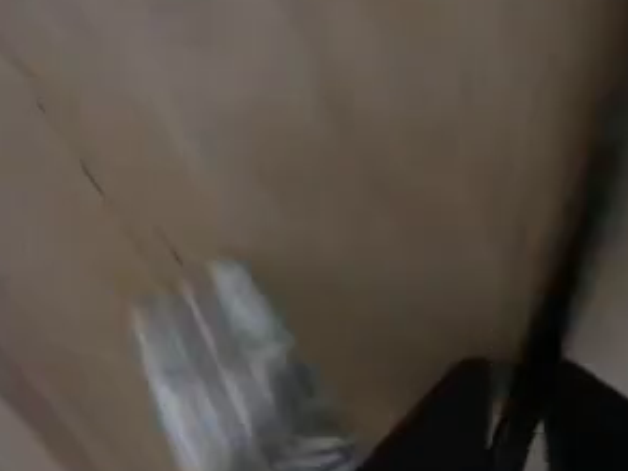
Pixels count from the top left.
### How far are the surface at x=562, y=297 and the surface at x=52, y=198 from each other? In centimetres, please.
6 centimeters

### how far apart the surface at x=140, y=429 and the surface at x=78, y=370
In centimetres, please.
1 centimeter

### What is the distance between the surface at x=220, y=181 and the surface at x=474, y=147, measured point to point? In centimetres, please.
3 centimeters

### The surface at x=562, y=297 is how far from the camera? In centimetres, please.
8 centimeters

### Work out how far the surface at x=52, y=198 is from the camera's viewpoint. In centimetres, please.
9 centimeters

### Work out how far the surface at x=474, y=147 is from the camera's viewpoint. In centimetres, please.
8 centimeters

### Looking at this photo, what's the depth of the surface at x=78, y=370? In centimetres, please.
10 centimeters

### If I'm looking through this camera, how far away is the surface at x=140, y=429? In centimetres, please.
10 centimeters

